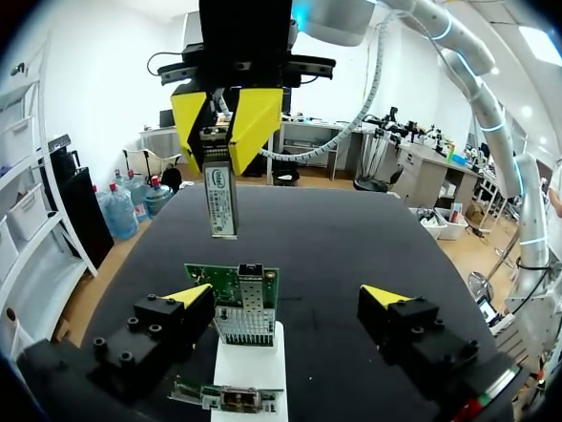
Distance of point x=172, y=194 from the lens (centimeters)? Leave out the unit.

139.4

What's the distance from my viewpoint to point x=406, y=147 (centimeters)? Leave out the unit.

162.2

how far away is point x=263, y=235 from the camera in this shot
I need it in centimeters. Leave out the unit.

39.4

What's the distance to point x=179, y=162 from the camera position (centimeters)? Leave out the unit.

293.1

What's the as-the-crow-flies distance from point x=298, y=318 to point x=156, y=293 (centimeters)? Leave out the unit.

22.0

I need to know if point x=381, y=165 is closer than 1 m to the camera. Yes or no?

no

